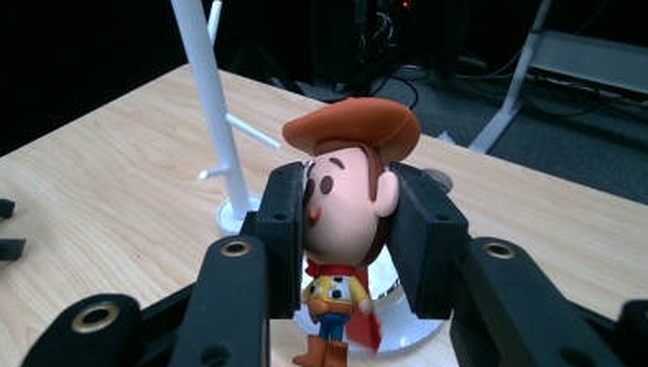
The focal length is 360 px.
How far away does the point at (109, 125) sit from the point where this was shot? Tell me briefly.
From the viewpoint of this photo, the point at (109, 125) is 558 mm away.
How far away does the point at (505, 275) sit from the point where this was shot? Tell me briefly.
From the viewpoint of this photo, the point at (505, 275) is 63 mm away.
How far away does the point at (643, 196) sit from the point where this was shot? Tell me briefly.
From the viewpoint of this photo, the point at (643, 196) is 1261 mm away.
